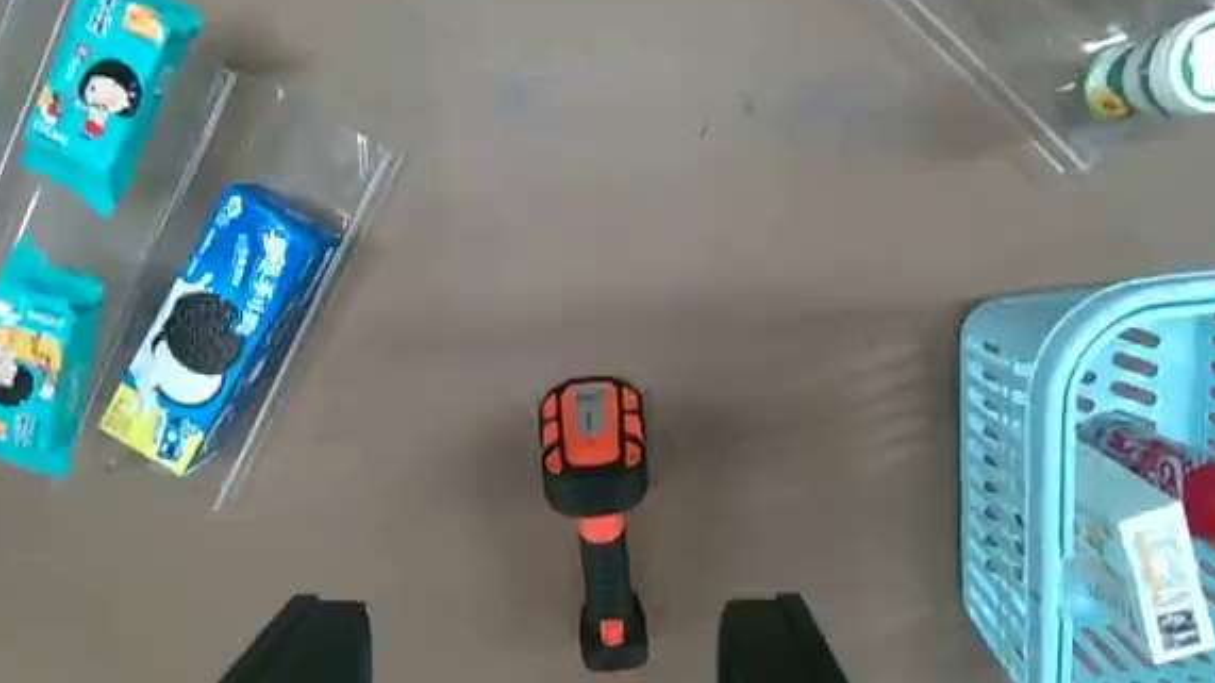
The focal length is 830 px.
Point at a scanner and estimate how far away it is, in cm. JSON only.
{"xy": [598, 503], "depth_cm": 51.8}
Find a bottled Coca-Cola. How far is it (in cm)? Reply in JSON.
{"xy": [1192, 481], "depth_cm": 49.7}
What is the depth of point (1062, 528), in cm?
43.0
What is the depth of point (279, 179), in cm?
55.8
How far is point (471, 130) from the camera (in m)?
0.55
